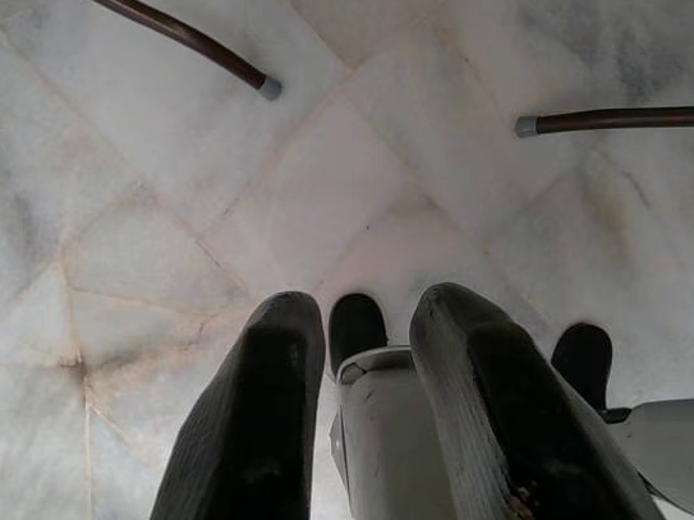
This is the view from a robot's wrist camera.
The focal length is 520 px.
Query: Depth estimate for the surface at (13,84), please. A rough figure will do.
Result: Approximately 678 millimetres.
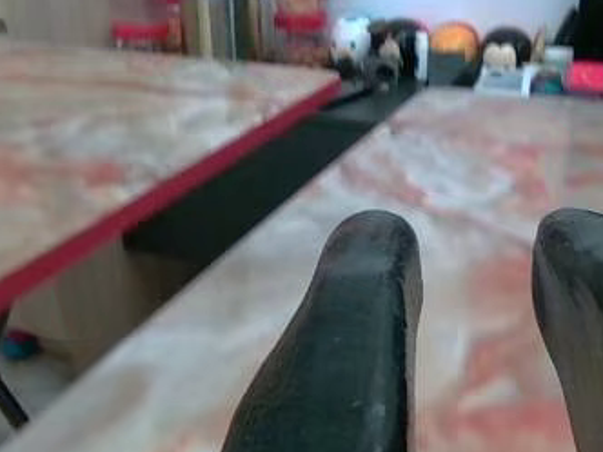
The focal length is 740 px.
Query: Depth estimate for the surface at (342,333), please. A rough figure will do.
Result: Approximately 68 millimetres.
